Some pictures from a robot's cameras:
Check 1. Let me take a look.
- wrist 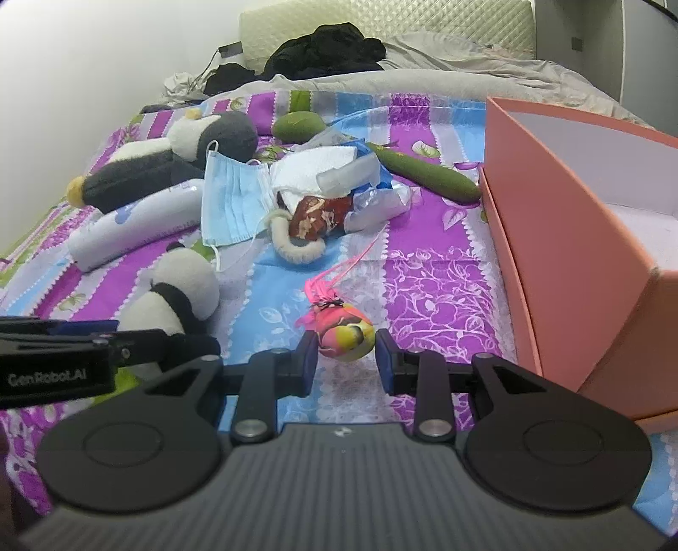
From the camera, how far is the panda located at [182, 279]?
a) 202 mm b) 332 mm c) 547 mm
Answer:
a) 202 mm
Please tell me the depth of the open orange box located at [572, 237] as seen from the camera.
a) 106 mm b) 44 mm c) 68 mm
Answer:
a) 106 mm
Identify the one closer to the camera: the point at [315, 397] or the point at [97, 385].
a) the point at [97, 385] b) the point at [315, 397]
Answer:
a) the point at [97, 385]
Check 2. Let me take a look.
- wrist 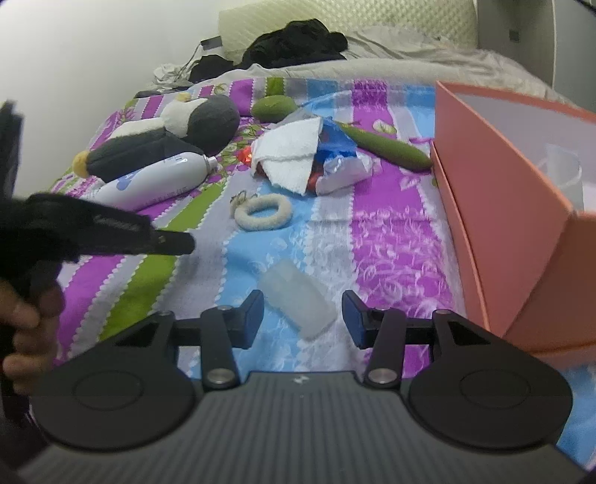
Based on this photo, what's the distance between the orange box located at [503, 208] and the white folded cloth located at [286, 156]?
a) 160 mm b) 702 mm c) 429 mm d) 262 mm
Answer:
d) 262 mm
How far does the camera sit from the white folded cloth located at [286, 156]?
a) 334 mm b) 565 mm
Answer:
a) 334 mm
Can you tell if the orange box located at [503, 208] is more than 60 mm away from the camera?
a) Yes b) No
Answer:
a) Yes
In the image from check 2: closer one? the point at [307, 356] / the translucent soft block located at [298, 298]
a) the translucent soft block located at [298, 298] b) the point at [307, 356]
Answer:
b) the point at [307, 356]
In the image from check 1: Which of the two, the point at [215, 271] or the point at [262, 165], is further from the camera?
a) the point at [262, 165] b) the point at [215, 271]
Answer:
a) the point at [262, 165]
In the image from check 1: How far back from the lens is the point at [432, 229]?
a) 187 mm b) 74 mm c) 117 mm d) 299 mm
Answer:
d) 299 mm
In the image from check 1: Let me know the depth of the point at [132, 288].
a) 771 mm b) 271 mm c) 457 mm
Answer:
b) 271 mm
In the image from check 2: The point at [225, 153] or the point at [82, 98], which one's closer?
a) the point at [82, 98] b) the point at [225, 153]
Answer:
b) the point at [225, 153]
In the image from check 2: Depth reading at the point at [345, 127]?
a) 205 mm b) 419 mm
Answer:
b) 419 mm
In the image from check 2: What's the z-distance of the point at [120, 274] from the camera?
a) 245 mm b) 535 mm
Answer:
a) 245 mm
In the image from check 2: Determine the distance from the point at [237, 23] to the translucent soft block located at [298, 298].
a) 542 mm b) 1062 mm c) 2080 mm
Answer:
c) 2080 mm
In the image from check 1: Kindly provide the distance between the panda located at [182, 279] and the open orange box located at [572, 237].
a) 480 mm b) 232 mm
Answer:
b) 232 mm
